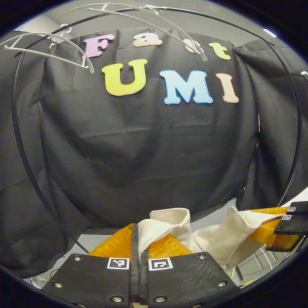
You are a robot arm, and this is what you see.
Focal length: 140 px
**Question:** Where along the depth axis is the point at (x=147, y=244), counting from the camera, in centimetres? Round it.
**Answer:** The point at (x=147, y=244) sits about 8 centimetres away.

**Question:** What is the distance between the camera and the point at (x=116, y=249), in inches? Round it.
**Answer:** The depth is 3 inches.

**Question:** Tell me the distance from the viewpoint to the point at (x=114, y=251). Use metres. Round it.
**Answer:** Approximately 0.07 metres.

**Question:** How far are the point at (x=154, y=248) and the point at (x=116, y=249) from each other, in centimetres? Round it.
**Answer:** Close to 3 centimetres.

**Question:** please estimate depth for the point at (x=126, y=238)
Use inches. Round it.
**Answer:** Roughly 4 inches from the viewpoint.

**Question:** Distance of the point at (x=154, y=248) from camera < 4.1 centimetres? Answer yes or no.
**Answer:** No

